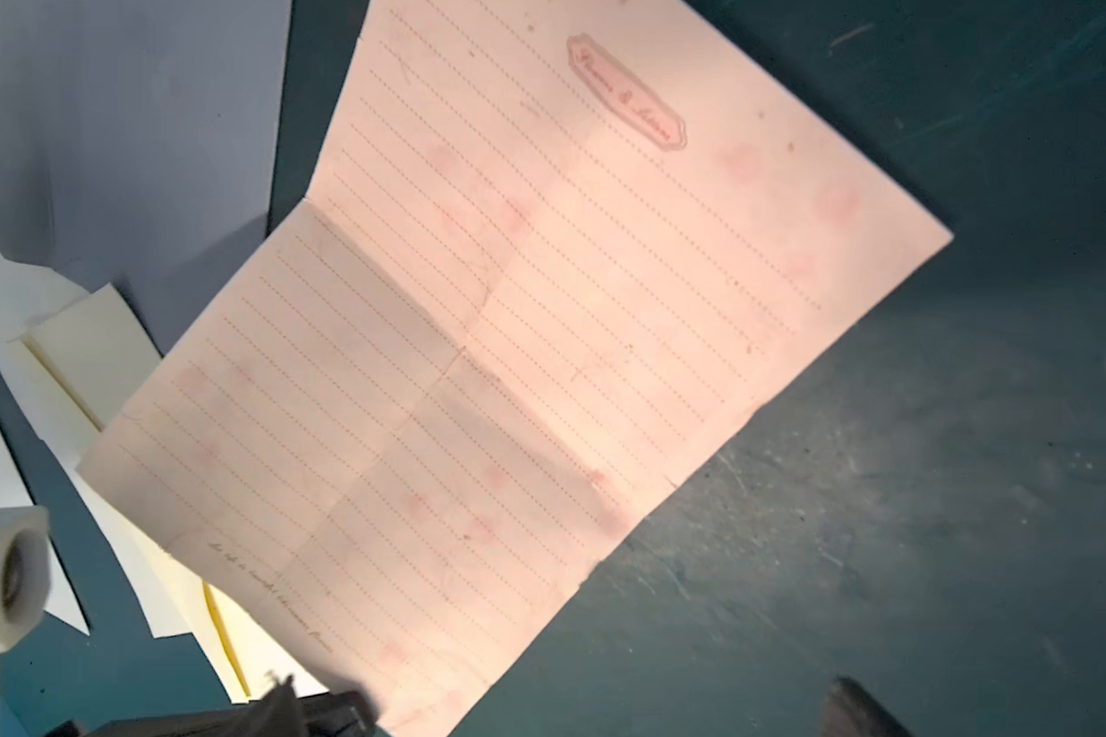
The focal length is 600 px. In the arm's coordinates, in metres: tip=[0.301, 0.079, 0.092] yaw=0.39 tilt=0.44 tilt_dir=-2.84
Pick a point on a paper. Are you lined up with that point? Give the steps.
Paper: at (586, 238)
Where the gripper would land: (686, 457)
Error right in the picture ~ -0.031 m
Error up in the picture ~ 0.054 m
Picture right, in the arm's axes = (cos(yaw), sin(yaw)) = (cos(0.39), sin(0.39)) = (0.925, 0.380)
Picture up, in the arm's axes = (-sin(yaw), cos(yaw)) = (-0.380, 0.925)
Move = error right * picture right + error up * picture up = -0.031 * (0.925, 0.380) + 0.054 * (-0.380, 0.925) = (-0.049, 0.038) m
New position = tip + move = (0.301, 0.079) + (-0.049, 0.038) = (0.252, 0.117) m
Distance to move = sqrt((-0.049)**2 + 0.038**2) = 0.062 m
Lined up (within 0.02 m)? 0.062 >= 0.02, so no
